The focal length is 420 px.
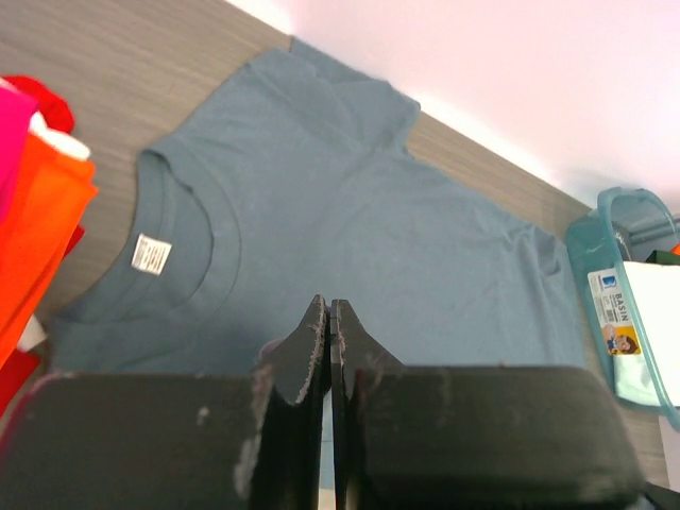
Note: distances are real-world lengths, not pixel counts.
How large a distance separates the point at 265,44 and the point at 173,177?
20.8 centimetres

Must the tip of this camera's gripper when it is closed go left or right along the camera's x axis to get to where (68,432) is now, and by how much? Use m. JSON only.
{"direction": "left", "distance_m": 0.017}

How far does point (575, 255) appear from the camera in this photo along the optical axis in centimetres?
65.8

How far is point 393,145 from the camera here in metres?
0.527

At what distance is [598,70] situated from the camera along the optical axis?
0.510m

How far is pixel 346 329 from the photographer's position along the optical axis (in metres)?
0.113

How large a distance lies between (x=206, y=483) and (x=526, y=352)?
0.595 meters

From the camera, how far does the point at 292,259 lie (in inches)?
16.14

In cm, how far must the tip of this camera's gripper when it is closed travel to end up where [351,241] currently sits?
30.6

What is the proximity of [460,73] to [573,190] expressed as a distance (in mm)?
342

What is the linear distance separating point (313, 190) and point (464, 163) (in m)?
0.265

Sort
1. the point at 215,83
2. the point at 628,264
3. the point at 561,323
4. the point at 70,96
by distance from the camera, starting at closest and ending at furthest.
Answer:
the point at 70,96 < the point at 215,83 < the point at 561,323 < the point at 628,264

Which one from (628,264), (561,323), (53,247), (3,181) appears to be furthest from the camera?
(628,264)

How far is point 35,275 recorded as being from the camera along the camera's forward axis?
22.2 cm

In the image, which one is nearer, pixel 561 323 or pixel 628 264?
pixel 561 323

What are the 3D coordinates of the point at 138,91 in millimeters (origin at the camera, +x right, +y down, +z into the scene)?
(-185, -151, 377)

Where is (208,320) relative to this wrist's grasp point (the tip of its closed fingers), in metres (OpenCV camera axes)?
(-0.109, 0.035, 0.203)

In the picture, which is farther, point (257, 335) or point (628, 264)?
point (628, 264)

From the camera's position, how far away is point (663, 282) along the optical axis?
693 millimetres

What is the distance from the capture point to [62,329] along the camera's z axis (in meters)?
0.297

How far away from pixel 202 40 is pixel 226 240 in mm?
218

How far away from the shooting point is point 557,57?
1.642ft

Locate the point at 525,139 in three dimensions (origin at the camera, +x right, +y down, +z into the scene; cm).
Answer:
(28.3, -18.0, 63.6)

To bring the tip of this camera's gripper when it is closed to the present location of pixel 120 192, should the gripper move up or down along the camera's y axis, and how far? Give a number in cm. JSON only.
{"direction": "up", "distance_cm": 7.2}

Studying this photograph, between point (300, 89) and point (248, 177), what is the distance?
0.454ft

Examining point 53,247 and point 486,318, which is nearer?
point 53,247

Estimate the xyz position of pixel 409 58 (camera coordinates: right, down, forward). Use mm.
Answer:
(86, -250, 522)
